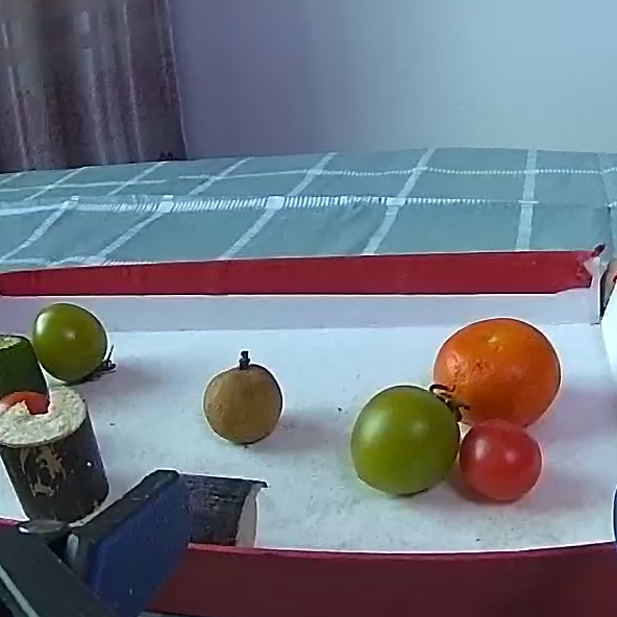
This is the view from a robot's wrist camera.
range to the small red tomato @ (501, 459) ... 9.3 inches
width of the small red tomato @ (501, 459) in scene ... 1.0 inches
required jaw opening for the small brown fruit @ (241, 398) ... 1.2 inches
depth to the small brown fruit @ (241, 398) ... 10.8 inches
